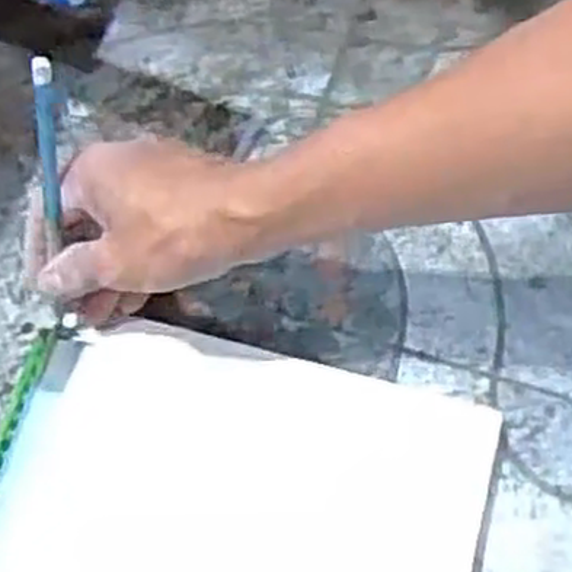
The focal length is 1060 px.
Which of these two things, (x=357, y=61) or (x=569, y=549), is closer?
(x=569, y=549)

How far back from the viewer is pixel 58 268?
53.7cm

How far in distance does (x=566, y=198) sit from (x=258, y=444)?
23.9 centimetres

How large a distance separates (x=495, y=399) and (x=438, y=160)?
0.217 meters

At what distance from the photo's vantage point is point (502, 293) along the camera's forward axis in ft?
1.996

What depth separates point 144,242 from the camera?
1.586 ft

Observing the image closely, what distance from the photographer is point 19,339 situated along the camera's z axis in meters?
0.596

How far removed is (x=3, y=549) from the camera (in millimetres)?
535

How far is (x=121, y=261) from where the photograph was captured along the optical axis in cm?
49.1

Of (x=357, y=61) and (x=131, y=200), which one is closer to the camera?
(x=131, y=200)

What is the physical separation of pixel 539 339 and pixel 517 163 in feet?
0.748

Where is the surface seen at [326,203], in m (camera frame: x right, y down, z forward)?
(0.017, -0.035, 0.446)

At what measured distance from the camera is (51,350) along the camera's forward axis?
0.578 m

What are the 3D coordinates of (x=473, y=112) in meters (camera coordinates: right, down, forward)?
(0.070, -0.065, 0.389)

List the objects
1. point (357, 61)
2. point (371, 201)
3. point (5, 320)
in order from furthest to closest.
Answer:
point (357, 61) > point (5, 320) > point (371, 201)

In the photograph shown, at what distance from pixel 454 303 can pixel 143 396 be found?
0.181 metres

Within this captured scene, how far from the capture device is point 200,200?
0.470 m

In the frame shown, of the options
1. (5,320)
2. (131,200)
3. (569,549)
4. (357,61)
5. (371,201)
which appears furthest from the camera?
(357,61)

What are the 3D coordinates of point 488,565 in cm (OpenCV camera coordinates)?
(10.2, 14.0, 54.3)

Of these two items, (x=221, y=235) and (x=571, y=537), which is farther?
(x=571, y=537)

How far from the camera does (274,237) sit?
47.3cm

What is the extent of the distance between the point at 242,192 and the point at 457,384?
19.1cm

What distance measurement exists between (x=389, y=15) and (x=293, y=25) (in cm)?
6.4
